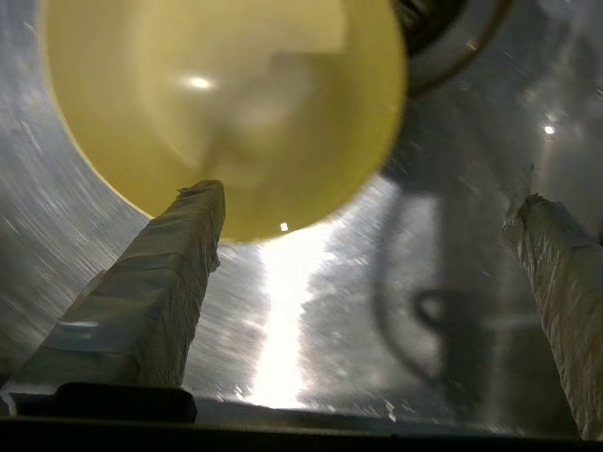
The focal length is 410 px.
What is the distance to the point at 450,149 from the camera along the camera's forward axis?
0.596 ft

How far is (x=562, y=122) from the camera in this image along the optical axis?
16.9cm

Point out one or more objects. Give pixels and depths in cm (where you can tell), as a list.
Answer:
- sink (281,326): 24.1 cm
- yellow-green bowl (225,107)

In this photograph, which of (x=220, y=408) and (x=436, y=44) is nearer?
(x=436, y=44)

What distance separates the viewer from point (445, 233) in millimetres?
201

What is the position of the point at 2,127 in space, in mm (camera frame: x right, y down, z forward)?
(-145, -48, 207)

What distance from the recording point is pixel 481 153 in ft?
0.592

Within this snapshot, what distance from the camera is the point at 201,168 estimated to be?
0.177 meters

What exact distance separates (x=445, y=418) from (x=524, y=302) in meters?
0.097

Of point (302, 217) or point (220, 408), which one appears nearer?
point (302, 217)

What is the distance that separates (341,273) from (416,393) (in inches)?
3.93

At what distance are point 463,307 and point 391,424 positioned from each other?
97mm

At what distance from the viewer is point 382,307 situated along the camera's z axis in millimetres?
226

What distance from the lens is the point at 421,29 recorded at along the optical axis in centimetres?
16.1

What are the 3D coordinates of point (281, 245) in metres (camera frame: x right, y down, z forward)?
(-0.010, 0.010, 0.217)

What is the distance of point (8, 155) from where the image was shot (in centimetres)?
21.4

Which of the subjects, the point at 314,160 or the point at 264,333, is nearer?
the point at 314,160

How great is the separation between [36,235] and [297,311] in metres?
0.151
